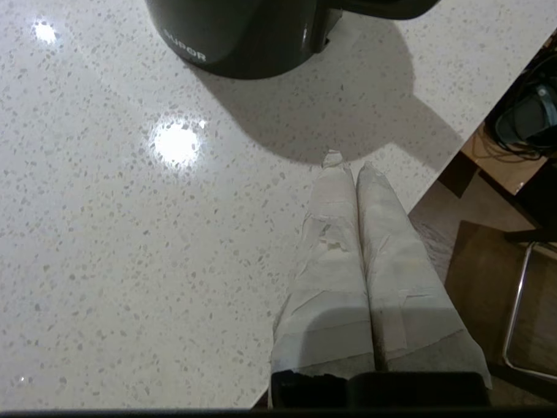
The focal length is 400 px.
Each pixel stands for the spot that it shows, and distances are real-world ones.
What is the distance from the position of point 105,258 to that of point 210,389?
0.106 meters

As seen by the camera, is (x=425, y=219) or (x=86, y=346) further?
(x=425, y=219)

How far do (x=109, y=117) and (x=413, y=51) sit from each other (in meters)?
0.228

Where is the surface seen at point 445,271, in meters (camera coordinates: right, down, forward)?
(0.546, 0.203, 1.230)

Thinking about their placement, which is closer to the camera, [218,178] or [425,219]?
[218,178]

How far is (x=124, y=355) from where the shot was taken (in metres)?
0.253

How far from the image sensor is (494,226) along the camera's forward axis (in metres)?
1.268

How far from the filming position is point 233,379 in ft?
0.834

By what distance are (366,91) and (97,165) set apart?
0.636 feet

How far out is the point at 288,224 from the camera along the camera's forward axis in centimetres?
26.9

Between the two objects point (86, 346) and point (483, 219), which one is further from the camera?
point (483, 219)

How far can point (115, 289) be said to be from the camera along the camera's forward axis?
0.257 metres

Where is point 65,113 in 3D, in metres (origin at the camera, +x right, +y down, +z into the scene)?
(-0.138, -0.063, 0.271)

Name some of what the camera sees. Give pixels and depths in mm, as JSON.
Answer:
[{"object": "kettle", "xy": [245, 27], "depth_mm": 214}, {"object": "metal-framed chair", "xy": [516, 300], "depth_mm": 1224}]

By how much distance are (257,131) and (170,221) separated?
0.084 meters

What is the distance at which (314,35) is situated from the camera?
0.781 feet

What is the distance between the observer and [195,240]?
264 millimetres

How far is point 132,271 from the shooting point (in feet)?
0.852
